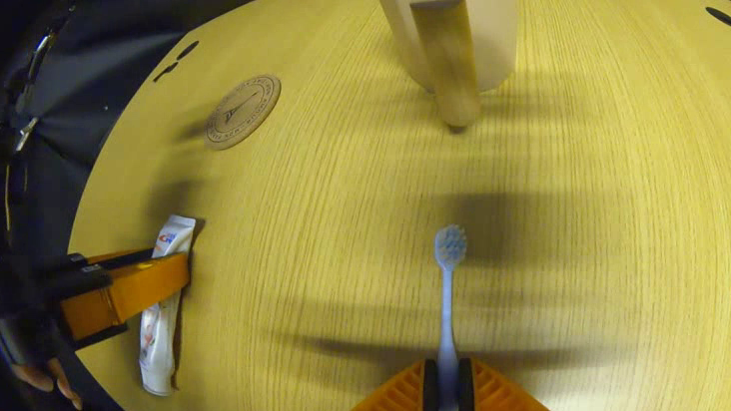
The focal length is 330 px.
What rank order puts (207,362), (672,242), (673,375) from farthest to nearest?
(207,362) → (672,242) → (673,375)

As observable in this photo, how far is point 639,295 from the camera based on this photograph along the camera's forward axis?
0.121m

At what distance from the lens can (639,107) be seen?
16.2cm

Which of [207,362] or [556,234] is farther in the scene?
[207,362]

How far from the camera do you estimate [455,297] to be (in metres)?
0.159

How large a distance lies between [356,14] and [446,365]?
0.389 m

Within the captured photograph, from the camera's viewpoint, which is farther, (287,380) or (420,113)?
(420,113)

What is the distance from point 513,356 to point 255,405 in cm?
17.9

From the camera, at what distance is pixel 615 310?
12.3 cm

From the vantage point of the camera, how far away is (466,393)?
0.309ft

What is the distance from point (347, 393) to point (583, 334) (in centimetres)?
13.9

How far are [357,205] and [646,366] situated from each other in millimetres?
208

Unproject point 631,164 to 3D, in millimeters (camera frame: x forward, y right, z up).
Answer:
(152, 164, 34)

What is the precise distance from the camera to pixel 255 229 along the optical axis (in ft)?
0.755

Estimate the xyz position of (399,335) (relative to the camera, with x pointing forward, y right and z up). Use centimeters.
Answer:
(16.3, 1.6, -8.0)

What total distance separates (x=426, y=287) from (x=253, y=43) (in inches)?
16.45

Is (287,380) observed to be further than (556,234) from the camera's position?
Yes

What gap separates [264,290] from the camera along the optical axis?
0.680 feet

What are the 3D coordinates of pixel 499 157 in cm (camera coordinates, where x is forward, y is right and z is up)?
(18.5, 8.1, 3.5)

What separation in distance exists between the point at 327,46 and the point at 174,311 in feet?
1.018

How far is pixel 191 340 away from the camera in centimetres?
21.8

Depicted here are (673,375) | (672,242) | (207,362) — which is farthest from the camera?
(207,362)

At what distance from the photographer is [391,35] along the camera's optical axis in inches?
10.79
